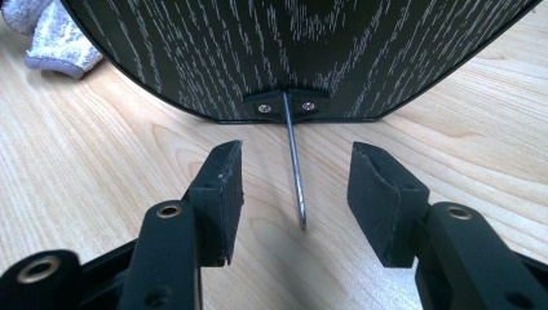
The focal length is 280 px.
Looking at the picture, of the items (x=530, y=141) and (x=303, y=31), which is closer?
(x=303, y=31)

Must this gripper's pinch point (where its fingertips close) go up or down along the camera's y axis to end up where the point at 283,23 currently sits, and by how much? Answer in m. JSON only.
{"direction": "up", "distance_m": 0.061}

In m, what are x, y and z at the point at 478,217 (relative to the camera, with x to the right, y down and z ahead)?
(0.049, 0.015, 0.066)

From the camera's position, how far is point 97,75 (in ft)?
0.743

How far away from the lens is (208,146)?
16.9 cm

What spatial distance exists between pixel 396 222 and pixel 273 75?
3.73 inches

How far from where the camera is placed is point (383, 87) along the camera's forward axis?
14.7cm

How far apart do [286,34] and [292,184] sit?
0.238 feet

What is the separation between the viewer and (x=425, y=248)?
0.229 ft

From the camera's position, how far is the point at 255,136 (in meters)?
0.172

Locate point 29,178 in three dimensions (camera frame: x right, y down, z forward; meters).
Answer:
(-0.140, 0.014, 0.160)

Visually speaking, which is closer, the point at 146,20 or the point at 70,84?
the point at 146,20

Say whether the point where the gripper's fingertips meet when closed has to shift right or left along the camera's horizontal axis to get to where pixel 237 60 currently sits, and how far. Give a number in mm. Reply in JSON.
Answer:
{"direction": "left", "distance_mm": 26}

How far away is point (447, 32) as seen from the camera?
0.117 m

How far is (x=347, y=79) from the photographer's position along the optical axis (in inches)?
5.62

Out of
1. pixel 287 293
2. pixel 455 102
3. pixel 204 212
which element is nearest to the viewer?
pixel 204 212

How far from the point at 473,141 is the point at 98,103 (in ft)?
0.808

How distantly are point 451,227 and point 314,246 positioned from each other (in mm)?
71

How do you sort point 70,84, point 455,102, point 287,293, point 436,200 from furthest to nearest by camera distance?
1. point 70,84
2. point 455,102
3. point 436,200
4. point 287,293

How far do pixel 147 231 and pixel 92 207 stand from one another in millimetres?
108

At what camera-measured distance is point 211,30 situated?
119 mm

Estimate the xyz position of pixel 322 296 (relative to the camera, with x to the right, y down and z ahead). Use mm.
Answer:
(20, 57, 112)

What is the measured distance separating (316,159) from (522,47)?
20.3 cm

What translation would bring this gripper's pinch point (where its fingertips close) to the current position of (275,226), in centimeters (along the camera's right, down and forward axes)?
(-0.8, 2.7, 2.0)

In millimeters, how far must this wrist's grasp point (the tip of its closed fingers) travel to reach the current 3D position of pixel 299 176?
32

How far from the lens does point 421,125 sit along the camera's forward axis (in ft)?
0.557
